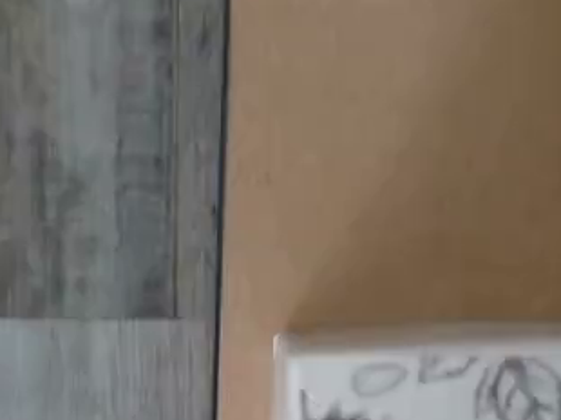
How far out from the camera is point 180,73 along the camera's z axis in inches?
14.51

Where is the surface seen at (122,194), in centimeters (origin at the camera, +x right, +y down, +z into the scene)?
(-5.3, -0.5, 36.4)

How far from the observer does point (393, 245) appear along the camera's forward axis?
29.0 centimetres

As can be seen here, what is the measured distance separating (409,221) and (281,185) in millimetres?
36

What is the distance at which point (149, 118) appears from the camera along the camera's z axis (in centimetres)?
36.7

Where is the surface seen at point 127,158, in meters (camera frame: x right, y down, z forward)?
(-0.051, -0.017, 0.365)

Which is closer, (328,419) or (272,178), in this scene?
(328,419)

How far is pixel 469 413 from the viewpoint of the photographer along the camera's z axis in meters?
0.11

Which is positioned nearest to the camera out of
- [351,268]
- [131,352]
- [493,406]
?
[493,406]

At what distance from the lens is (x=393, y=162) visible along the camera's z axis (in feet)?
0.96

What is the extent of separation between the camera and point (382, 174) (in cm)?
29.2

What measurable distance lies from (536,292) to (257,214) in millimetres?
77

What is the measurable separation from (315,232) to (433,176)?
35mm

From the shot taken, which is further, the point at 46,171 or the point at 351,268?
the point at 46,171

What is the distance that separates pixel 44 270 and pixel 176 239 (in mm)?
45

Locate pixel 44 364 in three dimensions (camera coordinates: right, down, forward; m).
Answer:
(-0.078, 0.051, 0.357)

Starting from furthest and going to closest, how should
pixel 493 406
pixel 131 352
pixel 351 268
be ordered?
pixel 131 352 > pixel 351 268 > pixel 493 406

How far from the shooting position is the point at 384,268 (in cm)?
29.0

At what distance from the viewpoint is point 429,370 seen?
106 mm

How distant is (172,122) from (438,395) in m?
0.27

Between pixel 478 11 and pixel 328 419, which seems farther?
pixel 478 11

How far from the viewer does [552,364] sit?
106 millimetres

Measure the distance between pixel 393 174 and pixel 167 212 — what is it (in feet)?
0.32
